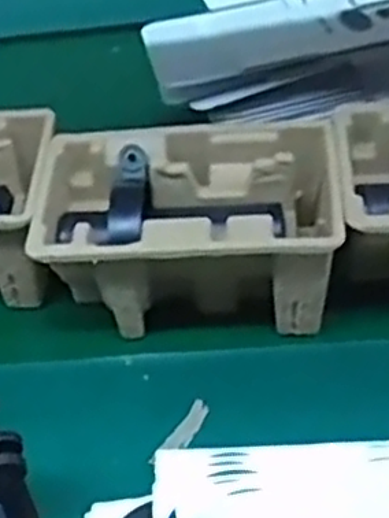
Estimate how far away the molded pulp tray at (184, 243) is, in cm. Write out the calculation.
Endpoints: (26, 235), (345, 227)
Real size ≈ 24.9 cm
Size in pixels = √((345 - 26)² + (235 - 227)²) = 319 px
Focal length ≈ 870 px
Distance = focal length · real size / size in pixels = 870 · 24.9 / 319 = 67.9 cm
